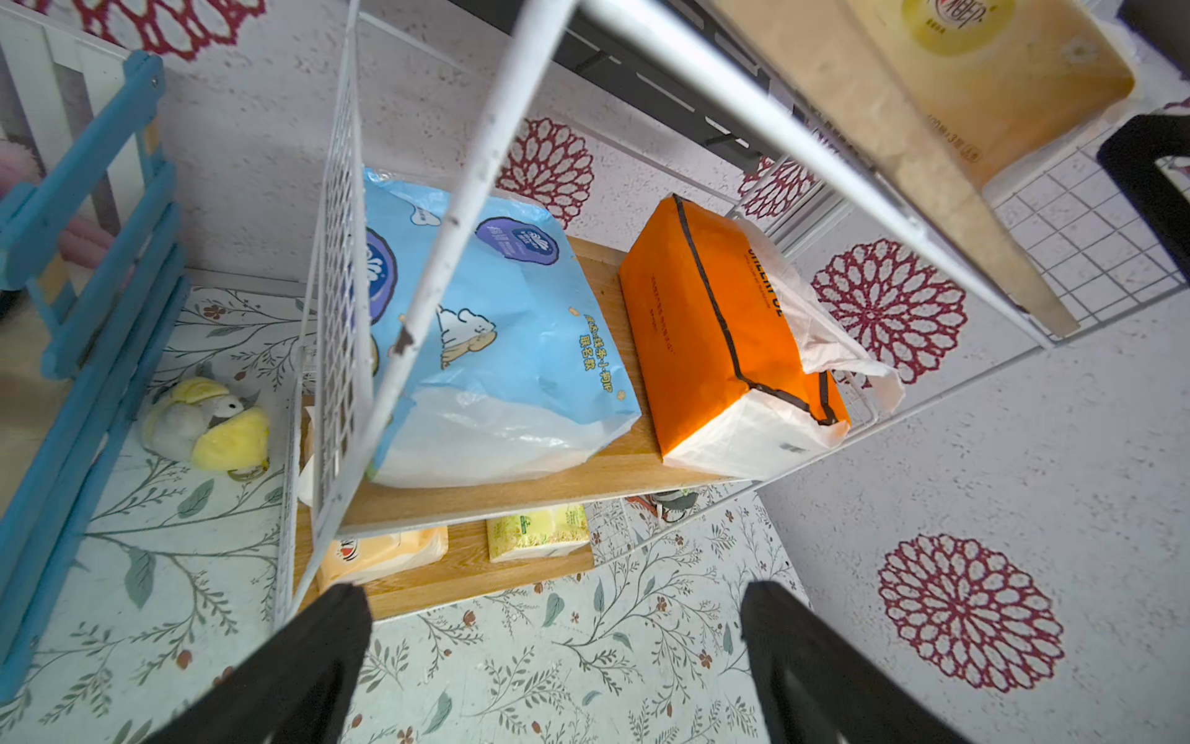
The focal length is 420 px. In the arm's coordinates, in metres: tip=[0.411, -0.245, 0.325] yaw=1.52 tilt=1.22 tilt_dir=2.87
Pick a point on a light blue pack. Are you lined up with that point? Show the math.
Light blue pack: pixel (518, 396)
Where the gripper would land if lowered straight down: (337, 694)
Offset right in the picture ≈ -0.007 m (as if seen from straight overhead; perspective puts the point's pixel right of the landing spot)
Offset up in the picture ≈ 0.066 m
Picture right, in the arm's axes = (cos(yaw), sin(yaw)) = (cos(1.52), sin(1.52)) = (0.051, 0.999)
Picture up, in the arm's axes = (-sin(yaw), cos(yaw)) = (-0.999, 0.051)
Move = offset right * picture right + offset up * picture up = -0.007 * (0.051, 0.999) + 0.066 * (-0.999, 0.051) = (-0.066, -0.004) m
Target = tip + move = (0.411, -0.245) + (-0.066, -0.004) = (0.345, -0.249) m
Distance to move = sqrt((-0.066)^2 + (-0.004)^2) = 0.066 m
Lined up (within 0.02 m)? 0.066 >= 0.02, so no
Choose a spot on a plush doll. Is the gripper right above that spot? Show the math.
Plush doll: pixel (200, 427)
Where the gripper would land if lowered straight down: (337, 694)
Offset right in the picture ≈ -0.146 m
Offset up in the picture ≈ 0.141 m
Picture right, in the arm's axes = (cos(yaw), sin(yaw)) = (cos(1.52), sin(1.52)) = (0.051, 0.999)
Picture up, in the arm's axes = (-sin(yaw), cos(yaw)) = (-0.999, 0.051)
Move = offset right * picture right + offset up * picture up = -0.146 * (0.051, 0.999) + 0.141 * (-0.999, 0.051) = (-0.148, -0.139) m
Target = tip + move = (0.411, -0.245) + (-0.148, -0.139) = (0.263, -0.384) m
Distance to move = sqrt((-0.148)^2 + (-0.139)^2) = 0.203 m
Lined up (within 0.02 m)? 0.203 >= 0.02, so no
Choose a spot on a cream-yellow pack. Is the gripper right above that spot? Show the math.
Cream-yellow pack: pixel (543, 533)
Where the gripper would land if lowered straight down: (337, 694)
Offset right in the picture ≈ 0.131 m
Offset up in the picture ≈ 0.115 m
Picture right, in the arm's axes = (cos(yaw), sin(yaw)) = (cos(1.52), sin(1.52)) = (0.051, 0.999)
Picture up, in the arm's axes = (-sin(yaw), cos(yaw)) = (-0.999, 0.051)
Move = offset right * picture right + offset up * picture up = 0.131 * (0.051, 0.999) + 0.115 * (-0.999, 0.051) = (-0.108, 0.137) m
Target = tip + move = (0.411, -0.245) + (-0.108, 0.137) = (0.303, -0.108) m
Distance to move = sqrt((-0.108)^2 + 0.137^2) = 0.174 m
Lined up (within 0.02 m)? 0.174 >= 0.02, so no
